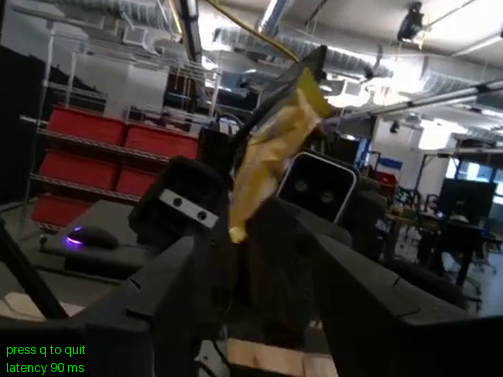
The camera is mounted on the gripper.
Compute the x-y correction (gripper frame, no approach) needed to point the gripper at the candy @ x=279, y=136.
1.3 centimetres right, then 3.1 centimetres up.
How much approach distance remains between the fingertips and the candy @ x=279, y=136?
~2.4 centimetres.
